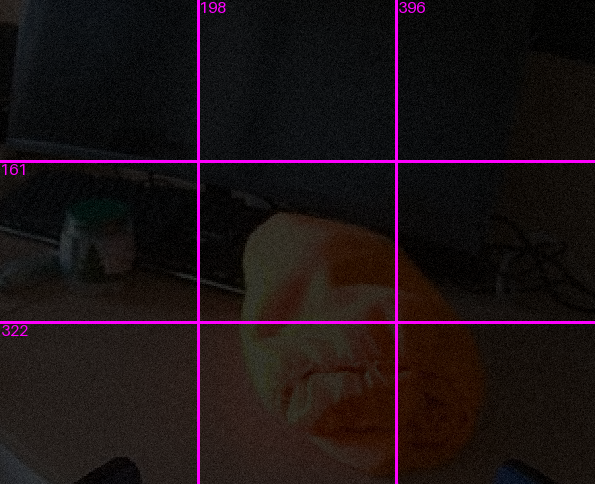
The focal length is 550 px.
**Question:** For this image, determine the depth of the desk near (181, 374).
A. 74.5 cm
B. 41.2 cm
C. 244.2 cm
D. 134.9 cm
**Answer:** B

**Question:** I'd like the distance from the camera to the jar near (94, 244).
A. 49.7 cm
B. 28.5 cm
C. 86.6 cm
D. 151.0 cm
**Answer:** A

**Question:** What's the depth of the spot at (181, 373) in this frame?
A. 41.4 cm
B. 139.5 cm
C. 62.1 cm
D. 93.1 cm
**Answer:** A

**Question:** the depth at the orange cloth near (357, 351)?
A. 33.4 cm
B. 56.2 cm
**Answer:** A

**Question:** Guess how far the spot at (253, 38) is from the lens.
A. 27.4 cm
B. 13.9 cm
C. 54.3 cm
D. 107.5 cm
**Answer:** C

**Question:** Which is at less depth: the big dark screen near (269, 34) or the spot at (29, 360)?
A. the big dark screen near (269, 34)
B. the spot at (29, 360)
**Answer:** B

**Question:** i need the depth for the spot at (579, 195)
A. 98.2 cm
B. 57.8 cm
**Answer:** B

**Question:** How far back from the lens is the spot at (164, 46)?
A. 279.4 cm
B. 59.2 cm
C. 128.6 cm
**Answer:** B

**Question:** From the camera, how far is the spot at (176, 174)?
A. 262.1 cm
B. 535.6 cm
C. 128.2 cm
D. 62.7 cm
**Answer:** D

